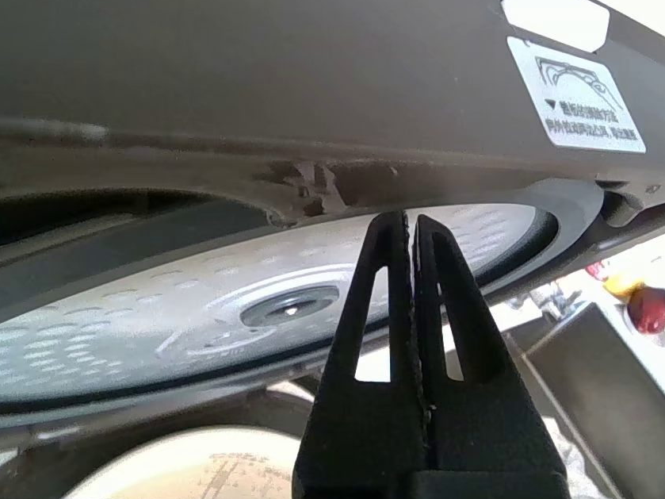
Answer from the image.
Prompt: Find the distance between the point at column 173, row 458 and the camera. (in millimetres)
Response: 339 millimetres

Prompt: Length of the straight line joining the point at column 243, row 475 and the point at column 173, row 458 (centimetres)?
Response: 5.7 centimetres

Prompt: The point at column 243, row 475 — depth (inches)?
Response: 14.5 inches

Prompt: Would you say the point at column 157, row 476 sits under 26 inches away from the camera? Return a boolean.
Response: true

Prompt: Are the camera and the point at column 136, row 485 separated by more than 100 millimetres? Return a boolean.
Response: true

